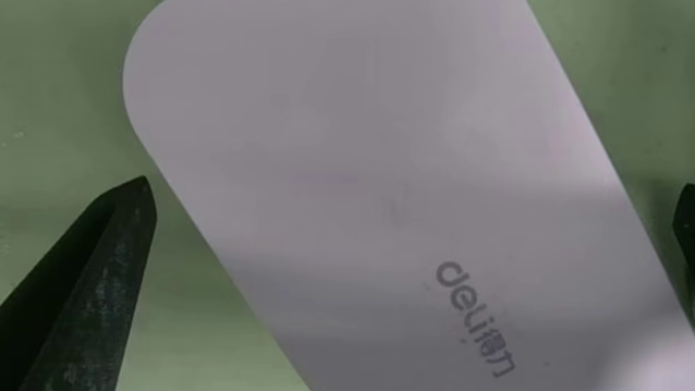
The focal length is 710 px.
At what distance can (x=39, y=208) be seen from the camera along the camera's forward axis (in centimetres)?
13.6

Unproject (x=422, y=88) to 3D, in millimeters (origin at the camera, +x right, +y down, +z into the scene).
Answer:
(11, -16, 105)

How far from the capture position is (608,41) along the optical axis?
13.2 cm

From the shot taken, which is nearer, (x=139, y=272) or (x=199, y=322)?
(x=139, y=272)

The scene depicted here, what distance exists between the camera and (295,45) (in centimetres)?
10.5

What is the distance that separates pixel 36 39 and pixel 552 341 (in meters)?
0.10

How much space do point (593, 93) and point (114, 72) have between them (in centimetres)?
9.0

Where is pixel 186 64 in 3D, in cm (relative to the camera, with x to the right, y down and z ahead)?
(-2.4, -1.9, 10.6)

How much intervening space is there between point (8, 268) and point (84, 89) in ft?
0.13

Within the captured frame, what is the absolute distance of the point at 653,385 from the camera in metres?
0.12

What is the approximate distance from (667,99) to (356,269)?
0.07 metres

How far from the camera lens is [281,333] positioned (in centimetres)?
11.3

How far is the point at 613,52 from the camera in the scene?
0.13 meters

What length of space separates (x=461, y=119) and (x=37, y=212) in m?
0.08

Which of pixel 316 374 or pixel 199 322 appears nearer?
pixel 316 374

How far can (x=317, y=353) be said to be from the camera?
113 mm

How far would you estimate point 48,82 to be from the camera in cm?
13.0

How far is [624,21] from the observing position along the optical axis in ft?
0.43

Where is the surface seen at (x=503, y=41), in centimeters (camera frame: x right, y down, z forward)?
(2.3, -2.3, 10.4)

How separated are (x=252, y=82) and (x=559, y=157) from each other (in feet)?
0.16
